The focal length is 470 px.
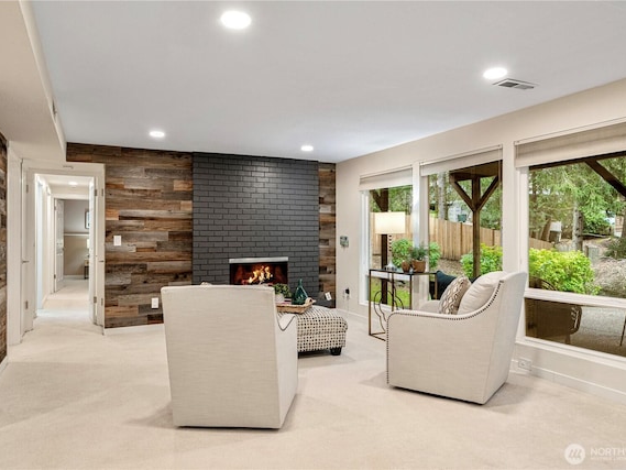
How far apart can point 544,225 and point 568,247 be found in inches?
10.9

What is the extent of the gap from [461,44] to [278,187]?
413 cm

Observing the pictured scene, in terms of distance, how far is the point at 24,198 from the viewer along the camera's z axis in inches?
223

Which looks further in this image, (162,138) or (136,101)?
(162,138)

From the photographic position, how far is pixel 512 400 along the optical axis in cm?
333

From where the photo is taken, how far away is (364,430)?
279 centimetres

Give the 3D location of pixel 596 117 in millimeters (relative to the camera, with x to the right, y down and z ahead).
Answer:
(2146, -890, 3519)

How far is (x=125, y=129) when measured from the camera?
484cm

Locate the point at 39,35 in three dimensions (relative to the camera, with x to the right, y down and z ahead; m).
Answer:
(-1.51, -1.10, 2.57)

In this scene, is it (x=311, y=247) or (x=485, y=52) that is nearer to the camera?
(x=485, y=52)

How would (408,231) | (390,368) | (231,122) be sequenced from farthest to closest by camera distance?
(408,231), (231,122), (390,368)

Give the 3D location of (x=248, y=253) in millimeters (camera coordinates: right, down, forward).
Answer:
(-894, 257, 6415)

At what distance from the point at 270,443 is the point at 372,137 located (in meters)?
3.57

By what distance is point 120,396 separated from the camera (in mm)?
3418

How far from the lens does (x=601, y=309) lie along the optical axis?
11.9ft

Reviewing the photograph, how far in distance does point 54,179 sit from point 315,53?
22.3 ft

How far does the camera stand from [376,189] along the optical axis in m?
6.36

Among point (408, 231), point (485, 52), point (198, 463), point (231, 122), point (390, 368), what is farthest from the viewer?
point (408, 231)

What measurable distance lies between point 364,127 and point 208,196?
8.02 ft

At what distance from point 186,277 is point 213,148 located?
1.73 m

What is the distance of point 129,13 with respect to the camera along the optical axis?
235 cm

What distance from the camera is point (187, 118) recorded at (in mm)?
4408

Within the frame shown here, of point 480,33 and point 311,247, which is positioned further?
point 311,247
